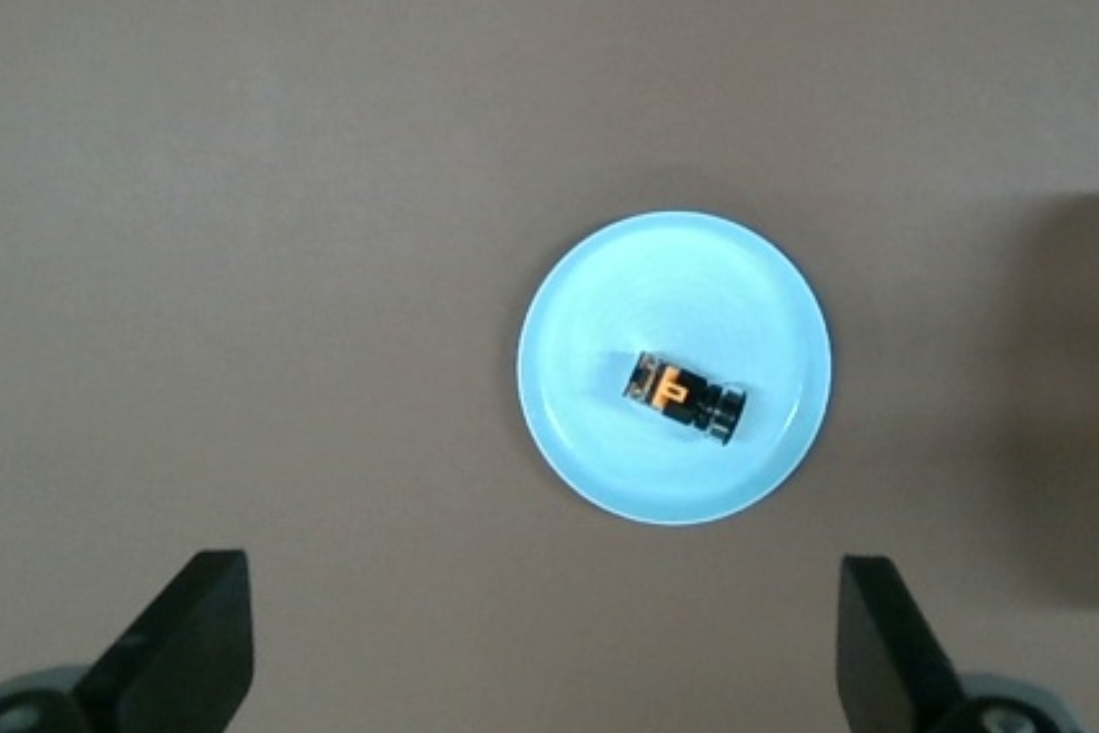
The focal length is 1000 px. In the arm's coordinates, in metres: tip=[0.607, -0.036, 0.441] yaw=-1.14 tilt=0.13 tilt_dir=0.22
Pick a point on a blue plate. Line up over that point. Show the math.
Blue plate: at (687, 287)
Going straight down, the gripper lands at: (573, 365)
Gap right in the image ≈ 0.070 m
Gap up in the image ≈ 0.045 m
Image right, in the arm's axes = (cos(yaw), sin(yaw)) = (cos(-1.14), sin(-1.14)) = (0.418, -0.909)
Image up, in the arm's axes = (-sin(yaw), cos(yaw)) = (0.909, 0.418)
Move = gap right × image right + gap up × image up = 0.070 × (0.418, -0.909) + 0.045 × (0.909, 0.418) = (0.070, -0.045) m
New position = tip + move = (0.607, -0.036) + (0.070, -0.045) = (0.677, -0.081) m
Length of the move = √(0.070² + (-0.045)²) = 0.083 m
Lined up to begin with (within 0.02 m)? 0.083 ≥ 0.02, so no
